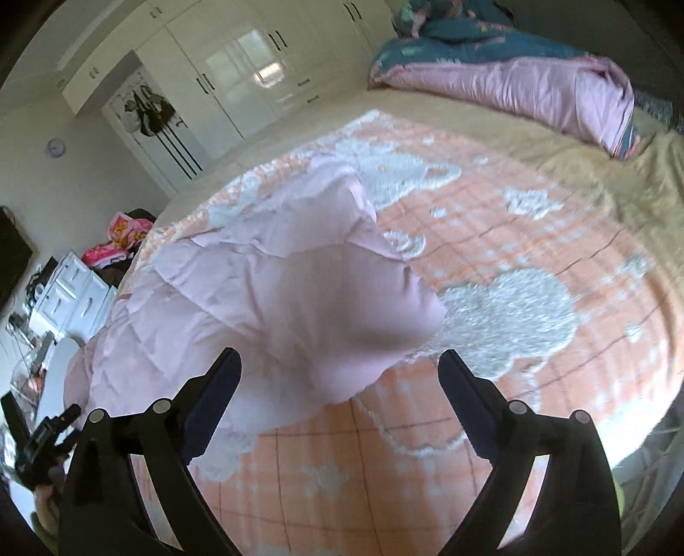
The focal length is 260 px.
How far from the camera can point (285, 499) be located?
0.515ft

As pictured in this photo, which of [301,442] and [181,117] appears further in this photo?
[181,117]

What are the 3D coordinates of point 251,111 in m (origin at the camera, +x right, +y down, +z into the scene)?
(-0.877, -1.660, 2.061)

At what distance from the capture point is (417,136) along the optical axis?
44.7 cm

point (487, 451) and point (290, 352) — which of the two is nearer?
point (487, 451)

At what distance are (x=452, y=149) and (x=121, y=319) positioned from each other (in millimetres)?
580

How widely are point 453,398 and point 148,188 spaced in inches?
142.42

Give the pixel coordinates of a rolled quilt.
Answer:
(534, 89)

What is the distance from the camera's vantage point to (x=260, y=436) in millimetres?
204

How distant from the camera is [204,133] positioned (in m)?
2.061

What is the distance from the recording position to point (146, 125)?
2042 mm

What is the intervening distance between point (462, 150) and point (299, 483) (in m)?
0.474

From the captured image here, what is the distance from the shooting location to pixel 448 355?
0.320 feet

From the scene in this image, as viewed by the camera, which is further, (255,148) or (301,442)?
(255,148)

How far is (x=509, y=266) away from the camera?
19.7 cm

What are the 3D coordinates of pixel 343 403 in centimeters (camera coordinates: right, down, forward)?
(0.2, 9.8, 19.7)

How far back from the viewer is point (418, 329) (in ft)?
0.404

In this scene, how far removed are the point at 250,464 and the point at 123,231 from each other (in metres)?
2.423
